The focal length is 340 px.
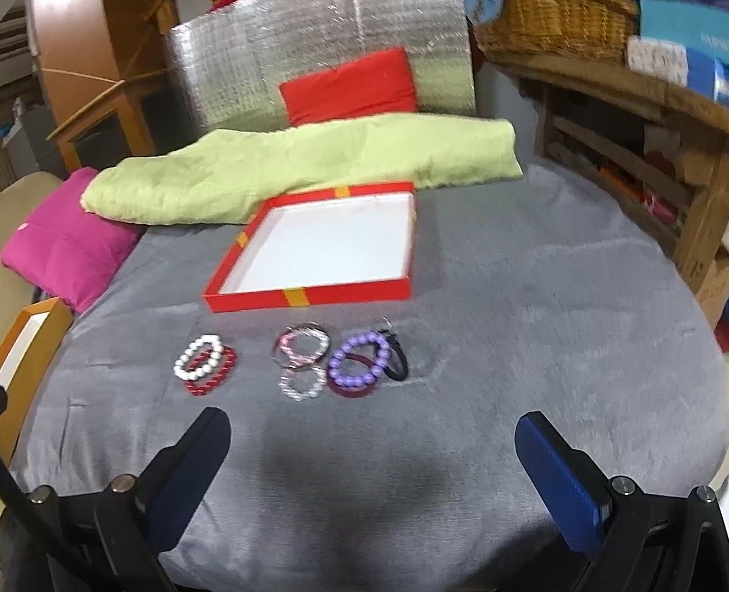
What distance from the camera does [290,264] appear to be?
46.2 cm

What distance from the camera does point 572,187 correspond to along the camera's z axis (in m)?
0.506

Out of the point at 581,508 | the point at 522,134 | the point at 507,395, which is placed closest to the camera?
the point at 581,508

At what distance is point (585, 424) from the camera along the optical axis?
22.7cm

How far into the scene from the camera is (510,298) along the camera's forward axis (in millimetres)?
347

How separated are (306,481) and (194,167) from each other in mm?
676

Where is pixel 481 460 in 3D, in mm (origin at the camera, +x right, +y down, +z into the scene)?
(89, 125, 230)

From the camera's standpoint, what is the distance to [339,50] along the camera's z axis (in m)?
0.881

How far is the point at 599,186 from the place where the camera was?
766 millimetres

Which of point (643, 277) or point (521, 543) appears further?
point (643, 277)

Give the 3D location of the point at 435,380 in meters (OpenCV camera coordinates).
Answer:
(0.062, 0.073, 0.288)

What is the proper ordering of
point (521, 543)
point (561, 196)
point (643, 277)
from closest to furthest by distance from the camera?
point (521, 543) < point (643, 277) < point (561, 196)

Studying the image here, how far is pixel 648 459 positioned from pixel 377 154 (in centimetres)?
59.9

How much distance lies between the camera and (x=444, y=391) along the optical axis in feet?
0.912

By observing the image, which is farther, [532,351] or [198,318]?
[198,318]

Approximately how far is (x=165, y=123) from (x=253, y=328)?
103.4cm

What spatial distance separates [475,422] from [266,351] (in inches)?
8.70

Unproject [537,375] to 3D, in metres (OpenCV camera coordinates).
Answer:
(0.153, 0.069, 0.270)

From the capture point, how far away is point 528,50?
54.6 cm

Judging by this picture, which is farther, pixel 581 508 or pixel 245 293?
pixel 245 293

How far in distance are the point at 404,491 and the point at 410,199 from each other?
0.434 metres

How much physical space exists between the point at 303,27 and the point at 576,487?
1195 millimetres

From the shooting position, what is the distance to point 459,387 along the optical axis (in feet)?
0.910
